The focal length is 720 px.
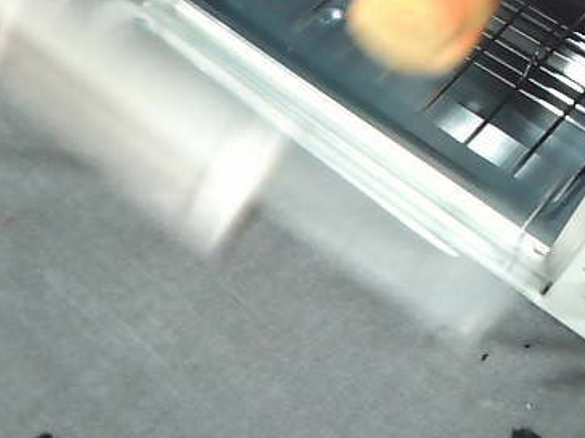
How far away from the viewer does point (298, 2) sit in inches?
18.08

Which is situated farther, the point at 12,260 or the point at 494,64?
the point at 494,64

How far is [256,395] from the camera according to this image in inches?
13.94

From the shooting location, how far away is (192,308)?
37.7 cm

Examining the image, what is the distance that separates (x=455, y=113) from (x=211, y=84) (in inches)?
5.75

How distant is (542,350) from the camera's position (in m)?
0.36

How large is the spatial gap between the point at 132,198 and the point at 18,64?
12.5 centimetres

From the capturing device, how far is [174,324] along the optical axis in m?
0.37

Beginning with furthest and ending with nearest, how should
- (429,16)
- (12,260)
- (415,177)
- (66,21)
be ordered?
1. (66,21)
2. (12,260)
3. (415,177)
4. (429,16)

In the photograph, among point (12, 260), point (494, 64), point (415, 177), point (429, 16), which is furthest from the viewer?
point (494, 64)

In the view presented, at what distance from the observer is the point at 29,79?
453 mm

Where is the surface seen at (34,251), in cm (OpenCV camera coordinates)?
(-14.1, 1.8, 39.6)

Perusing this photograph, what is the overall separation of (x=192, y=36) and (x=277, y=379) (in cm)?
20.2

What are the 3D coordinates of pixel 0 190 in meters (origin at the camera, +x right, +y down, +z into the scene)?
(-0.166, -0.016, 0.415)

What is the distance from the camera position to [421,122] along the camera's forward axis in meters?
0.42

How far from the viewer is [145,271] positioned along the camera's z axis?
1.274 ft

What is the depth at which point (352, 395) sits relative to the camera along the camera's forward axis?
0.35m

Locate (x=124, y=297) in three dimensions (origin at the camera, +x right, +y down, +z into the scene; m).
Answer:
(-0.089, 0.042, 0.381)

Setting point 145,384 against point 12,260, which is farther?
point 12,260

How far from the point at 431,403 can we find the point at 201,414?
0.371 feet

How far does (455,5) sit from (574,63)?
16.7cm

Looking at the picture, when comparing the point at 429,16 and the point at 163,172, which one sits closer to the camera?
the point at 429,16

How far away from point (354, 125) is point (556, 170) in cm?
11.7
